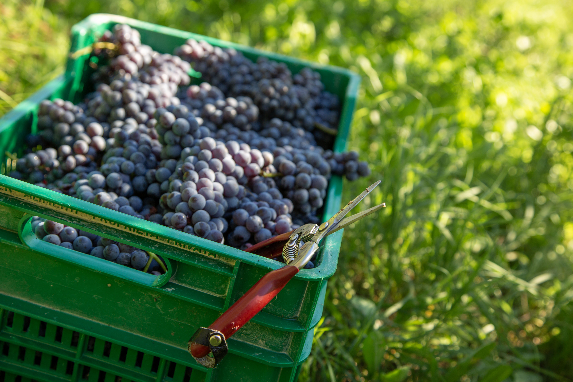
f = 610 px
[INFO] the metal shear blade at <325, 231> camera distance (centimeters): 47.7
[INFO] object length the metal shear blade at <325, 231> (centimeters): 9.5
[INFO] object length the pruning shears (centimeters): 17.4
